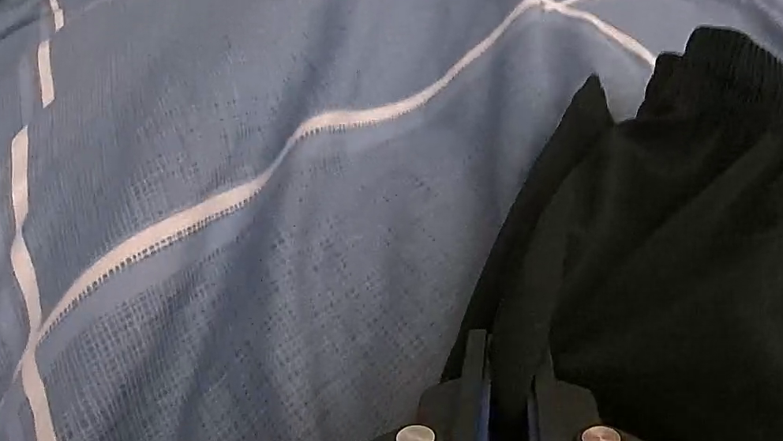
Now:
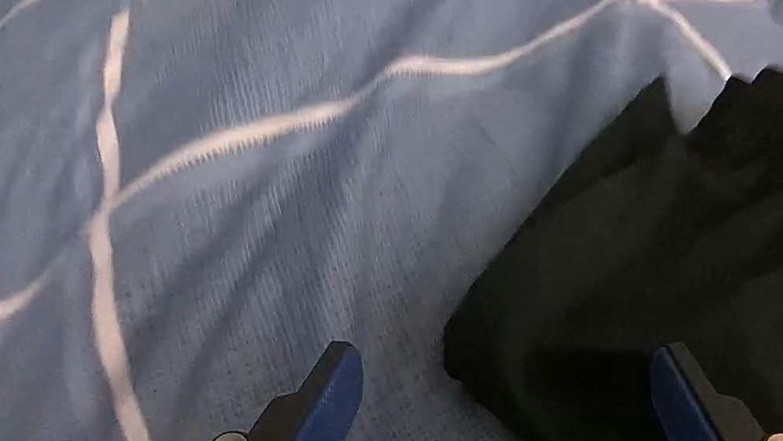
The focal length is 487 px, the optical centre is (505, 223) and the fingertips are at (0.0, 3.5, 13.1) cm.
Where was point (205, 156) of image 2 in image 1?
[120, 266]
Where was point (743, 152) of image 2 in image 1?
[694, 123]
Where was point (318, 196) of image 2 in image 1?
[248, 286]
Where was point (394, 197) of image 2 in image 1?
[331, 270]
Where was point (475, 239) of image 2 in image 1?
[432, 293]
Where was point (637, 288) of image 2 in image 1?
[614, 299]
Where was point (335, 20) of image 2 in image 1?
[235, 96]
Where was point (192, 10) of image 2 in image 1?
[90, 116]
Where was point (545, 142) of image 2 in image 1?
[482, 173]
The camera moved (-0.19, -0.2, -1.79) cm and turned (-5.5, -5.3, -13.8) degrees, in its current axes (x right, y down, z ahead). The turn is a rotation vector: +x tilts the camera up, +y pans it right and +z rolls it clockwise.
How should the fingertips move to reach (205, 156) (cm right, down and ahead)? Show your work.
In image 1: (120, 266)
Lens distortion: significant, but it mostly cancels in the depth
With the camera's turn undone = (120, 266) rotated by (5.5, 5.3, 13.8) degrees = (193, 136)
Parallax in y = 136 - 156 = -20 px
Pixels from centre = 136 - 223 = -87 px
Depth = (focal length * move down - pixels from centre * move ahead) / parallax = (487 * (-0.2) - (-87) * (-1.79)) / (-20) = (-97.4 - 155.73) / (-20) = -253.13 / (-20) = 12.7 cm
Right of the camera ~ -9.1 cm
Down from the camera ~ -2.1 cm
Offset = (right, down, depth) - fingertips = (-9.1, -2.1, 12.7) - (0.0, 3.5, 13.1) = (-9.1, -5.6, -0.4) cm
Is that point where the fingertips would close? no
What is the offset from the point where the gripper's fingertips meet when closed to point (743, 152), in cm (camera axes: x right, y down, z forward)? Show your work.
In image 1: (694, 123)
Lens distortion: too large to triangulate
Depth ~ 16.6 cm
Right of the camera ~ 8.9 cm
Down from the camera ~ -2.7 cm
Offset = (right, down, depth) - fingertips = (8.9, -2.7, 16.6) - (0.0, 3.5, 13.1) = (8.9, -6.2, 3.5) cm
Is that point where the fingertips would close? no
